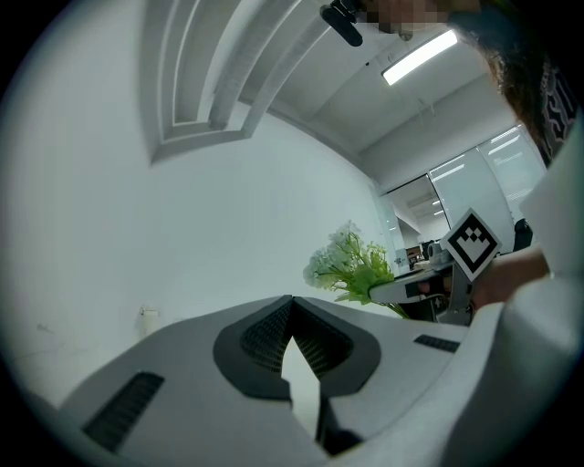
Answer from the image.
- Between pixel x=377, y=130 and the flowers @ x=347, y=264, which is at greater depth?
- pixel x=377, y=130
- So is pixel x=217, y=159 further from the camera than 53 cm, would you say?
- yes
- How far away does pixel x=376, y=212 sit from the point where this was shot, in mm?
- 1760 mm
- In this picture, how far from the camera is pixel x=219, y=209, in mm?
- 616 mm
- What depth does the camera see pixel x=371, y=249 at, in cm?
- 21.8 cm
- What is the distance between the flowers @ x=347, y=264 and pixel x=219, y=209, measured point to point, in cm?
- 61.7 cm
